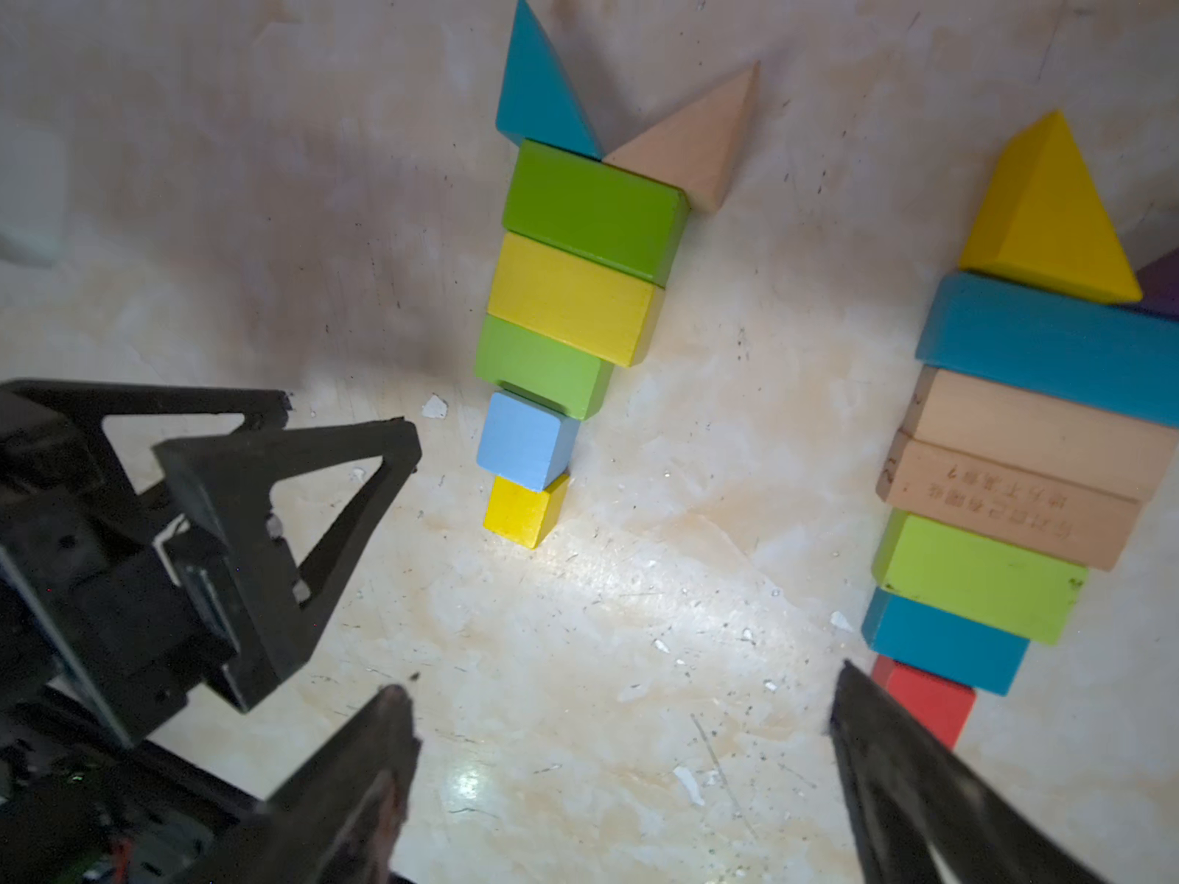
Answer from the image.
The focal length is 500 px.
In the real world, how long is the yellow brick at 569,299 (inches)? 2.5 in
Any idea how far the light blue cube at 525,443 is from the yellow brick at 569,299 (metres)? 0.055 m
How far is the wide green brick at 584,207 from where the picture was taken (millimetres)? 177 mm
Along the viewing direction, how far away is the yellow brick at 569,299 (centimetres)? 18.3 cm
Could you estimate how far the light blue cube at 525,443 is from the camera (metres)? 0.195 m
